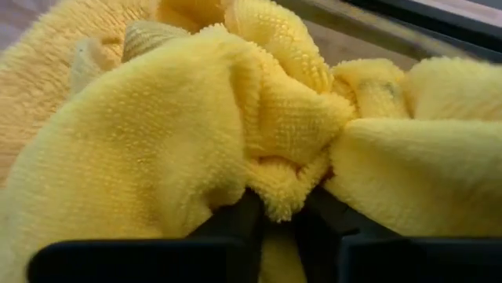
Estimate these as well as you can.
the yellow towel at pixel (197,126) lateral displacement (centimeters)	left: 2.5
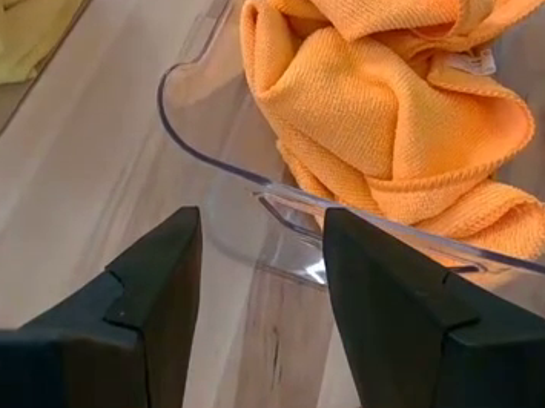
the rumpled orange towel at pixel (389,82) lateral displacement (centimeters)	right: 6.8
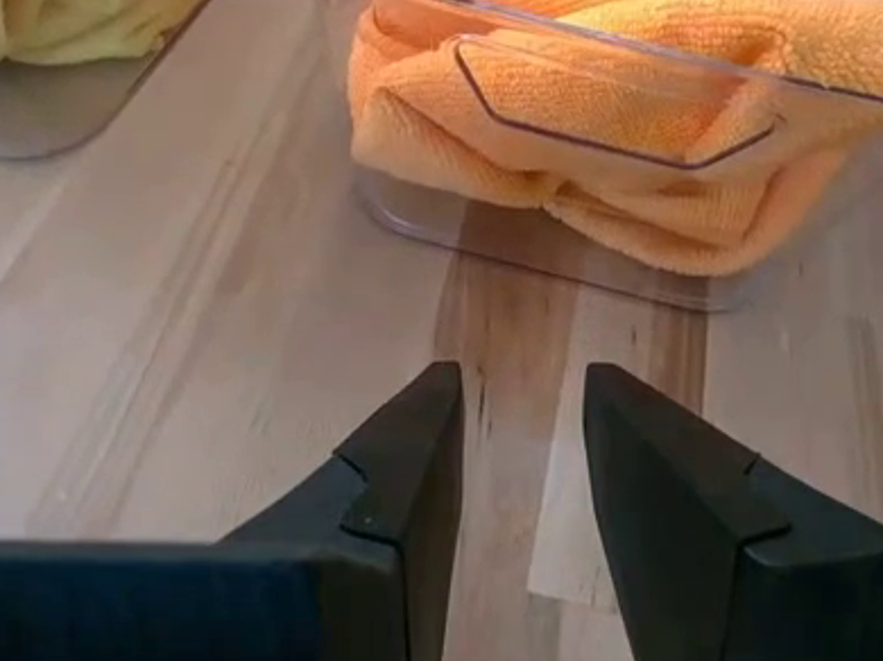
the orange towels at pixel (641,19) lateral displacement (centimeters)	right: 2.6
